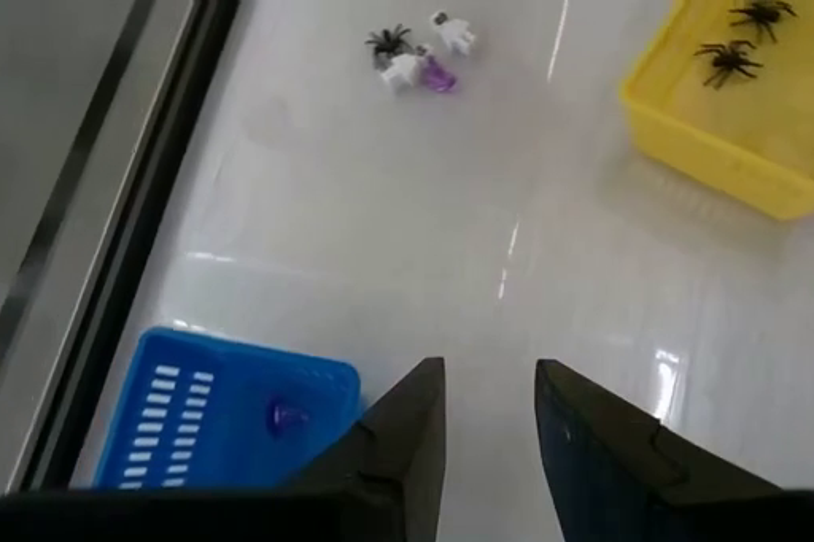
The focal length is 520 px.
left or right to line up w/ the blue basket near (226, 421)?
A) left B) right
A) left
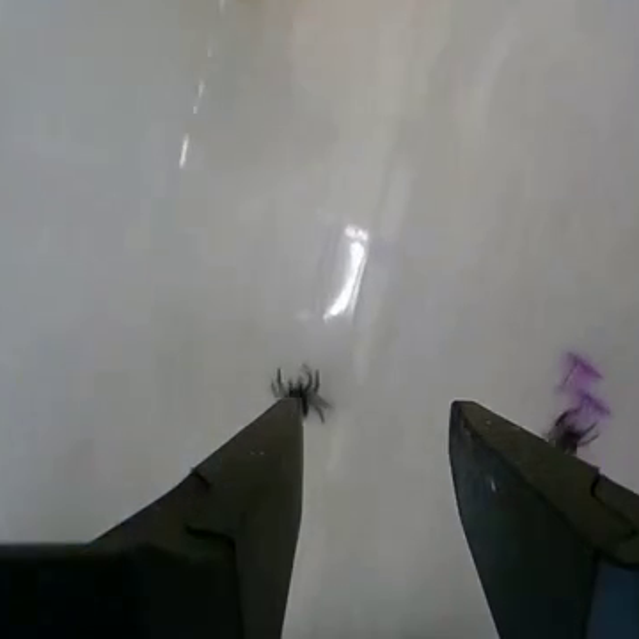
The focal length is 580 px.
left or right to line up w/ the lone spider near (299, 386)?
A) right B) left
B) left
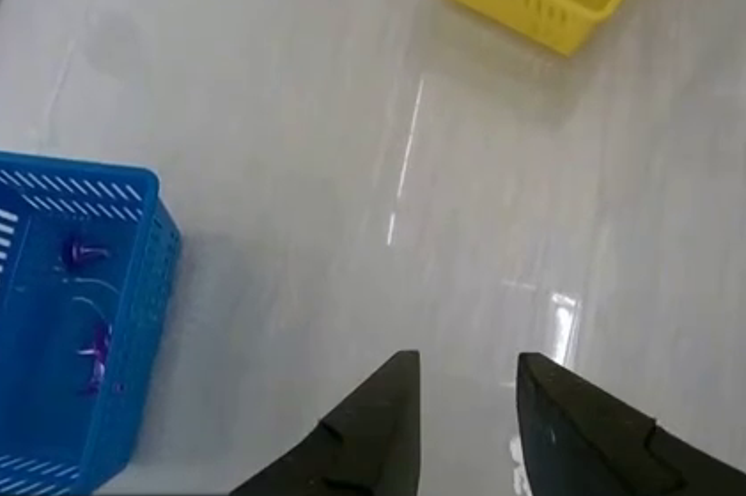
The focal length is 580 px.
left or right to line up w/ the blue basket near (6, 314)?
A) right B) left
B) left
